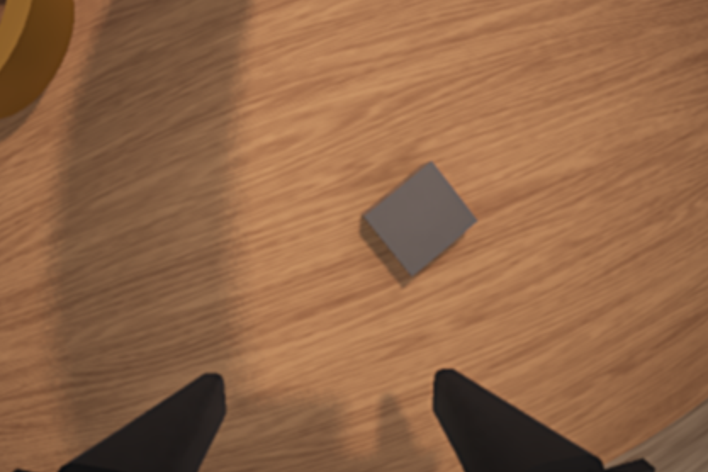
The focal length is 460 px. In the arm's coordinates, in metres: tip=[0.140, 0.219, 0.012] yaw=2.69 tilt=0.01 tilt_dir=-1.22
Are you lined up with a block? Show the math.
Block: pixel (420, 218)
Where the gripper would land: (329, 310)
Error right in the picture ≈ 0.044 m
Error up in the picture ≈ 0.050 m
Picture right, in the arm's axes = (cos(yaw), sin(yaw)) = (cos(2.69), sin(2.69)) = (-0.900, 0.436)
Picture up, in the arm's axes = (-sin(yaw), cos(yaw)) = (-0.436, -0.900)
Move = error right × picture right + error up × picture up = 0.044 × (-0.900, 0.436) + 0.050 × (-0.436, -0.900) = (-0.061, -0.026) m
Goal = tip + move = (0.140, 0.219) + (-0.061, -0.026) = (0.079, 0.193) m
Distance to move = √((-0.061)² + (-0.026)²) = 0.066 m
Lined up (within 0.02 m)? 0.066 ≥ 0.02, so no
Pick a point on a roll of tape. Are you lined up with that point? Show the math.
Roll of tape: pixel (17, 41)
Where the gripper would land: (329, 310)
Error right in the picture ≈ -0.160 m
Error up in the picture ≈ 0.147 m
Picture right, in the arm's axes = (cos(yaw), sin(yaw)) = (cos(2.69), sin(2.69)) = (-0.900, 0.436)
Picture up, in the arm's axes = (-sin(yaw), cos(yaw)) = (-0.436, -0.900)
Move = error right × picture right + error up × picture up = -0.160 × (-0.900, 0.436) + 0.147 × (-0.436, -0.900) = (0.080, -0.202) m
Goal = tip + move = (0.140, 0.219) + (0.080, -0.202) = (0.220, 0.017) m
Distance to move = √(0.080² + (-0.202)²) = 0.217 m
Lined up (within 0.02 m)? 0.217 ≥ 0.02, so no
